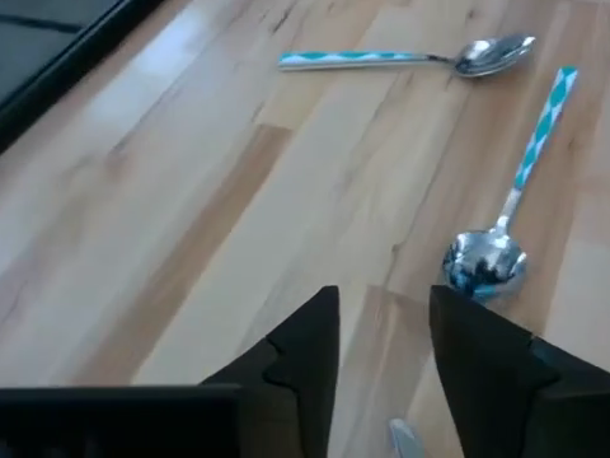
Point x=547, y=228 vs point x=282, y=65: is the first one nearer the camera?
Yes.

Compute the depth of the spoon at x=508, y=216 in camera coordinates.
About 206 mm.

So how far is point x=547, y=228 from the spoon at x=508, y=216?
About 19 mm.

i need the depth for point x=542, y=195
About 208 mm.

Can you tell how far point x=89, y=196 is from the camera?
About 298 mm.

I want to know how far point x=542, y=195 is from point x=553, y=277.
About 49 mm.

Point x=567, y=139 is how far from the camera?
About 222 mm.

